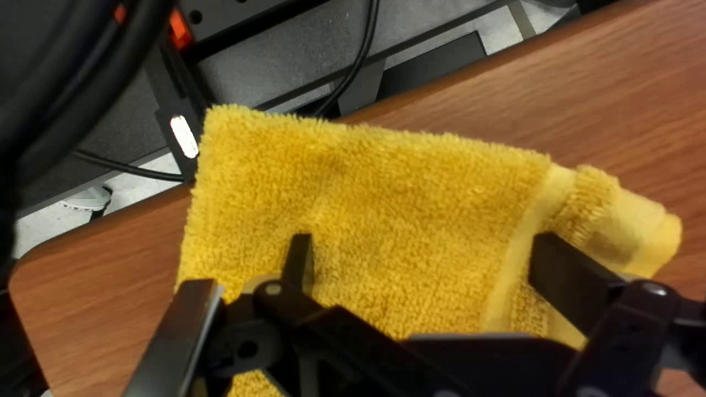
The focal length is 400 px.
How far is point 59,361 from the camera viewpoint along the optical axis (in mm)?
183

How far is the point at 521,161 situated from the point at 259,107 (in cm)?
14.9

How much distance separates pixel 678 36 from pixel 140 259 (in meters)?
0.249

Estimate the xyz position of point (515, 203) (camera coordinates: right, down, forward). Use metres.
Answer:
(0.061, 0.001, 0.154)

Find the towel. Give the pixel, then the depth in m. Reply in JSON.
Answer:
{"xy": [375, 193], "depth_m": 0.159}

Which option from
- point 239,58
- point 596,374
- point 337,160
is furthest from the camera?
point 239,58

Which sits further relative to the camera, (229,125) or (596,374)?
(229,125)

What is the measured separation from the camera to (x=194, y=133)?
0.195m

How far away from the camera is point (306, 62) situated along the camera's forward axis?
0.764 feet

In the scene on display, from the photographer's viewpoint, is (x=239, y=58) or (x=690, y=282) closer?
(x=690, y=282)

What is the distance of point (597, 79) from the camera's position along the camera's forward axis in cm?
16.9

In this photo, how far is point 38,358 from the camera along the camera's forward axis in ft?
0.602

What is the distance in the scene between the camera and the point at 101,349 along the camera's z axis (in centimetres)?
18.2

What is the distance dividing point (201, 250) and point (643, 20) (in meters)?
0.206

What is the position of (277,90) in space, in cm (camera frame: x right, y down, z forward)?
(-4.5, -6.3, 23.4)

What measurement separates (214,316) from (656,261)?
15.4cm

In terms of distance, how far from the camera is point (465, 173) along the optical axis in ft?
0.501

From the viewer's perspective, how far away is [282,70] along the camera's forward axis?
23.3cm
